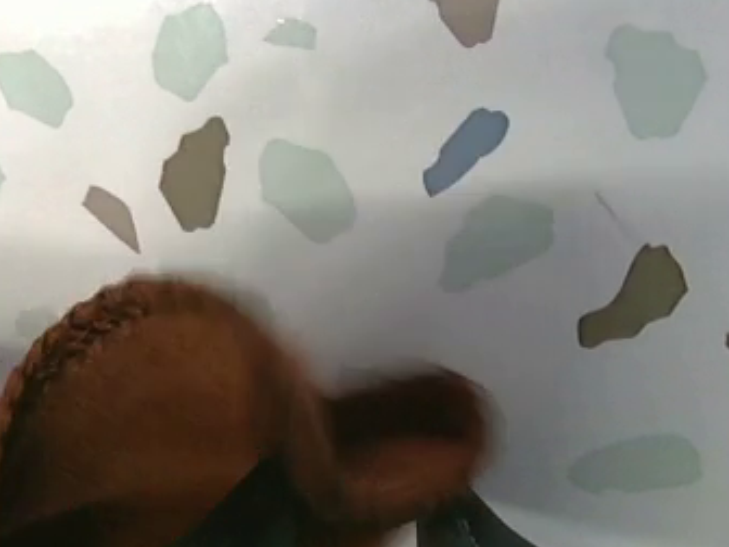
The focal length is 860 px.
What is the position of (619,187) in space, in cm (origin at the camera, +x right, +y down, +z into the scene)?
(3.6, -1.2, 12.4)

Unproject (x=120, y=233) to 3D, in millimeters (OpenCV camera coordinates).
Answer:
(-44, -7, 156)

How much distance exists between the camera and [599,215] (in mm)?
126

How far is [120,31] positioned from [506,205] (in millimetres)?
68

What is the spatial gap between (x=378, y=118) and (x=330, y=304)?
0.033m

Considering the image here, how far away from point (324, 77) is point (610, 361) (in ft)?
0.203

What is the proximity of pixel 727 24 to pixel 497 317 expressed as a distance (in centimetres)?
5.2

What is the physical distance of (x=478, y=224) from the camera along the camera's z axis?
0.435ft

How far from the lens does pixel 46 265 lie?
0.164 metres

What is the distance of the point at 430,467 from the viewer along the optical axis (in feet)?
0.462

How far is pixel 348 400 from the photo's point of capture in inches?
5.95

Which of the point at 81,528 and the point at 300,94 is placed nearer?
the point at 300,94

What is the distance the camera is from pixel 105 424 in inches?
6.11

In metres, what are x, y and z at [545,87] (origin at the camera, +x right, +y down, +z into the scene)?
(0.025, -0.026, 0.123)

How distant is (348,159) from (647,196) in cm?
4.5

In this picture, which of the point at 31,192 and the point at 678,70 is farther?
the point at 31,192

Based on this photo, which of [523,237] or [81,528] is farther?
[81,528]

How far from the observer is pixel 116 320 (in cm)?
15.3

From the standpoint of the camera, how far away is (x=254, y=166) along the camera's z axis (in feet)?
0.466

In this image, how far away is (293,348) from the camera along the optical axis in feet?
0.496
